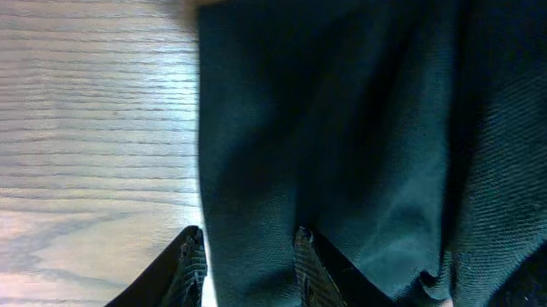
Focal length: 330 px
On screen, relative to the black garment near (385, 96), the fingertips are lower.
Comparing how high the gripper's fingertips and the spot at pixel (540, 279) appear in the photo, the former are higher.
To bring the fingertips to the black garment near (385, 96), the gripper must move 4.7cm to the right, 3.3cm up and 3.5cm forward.
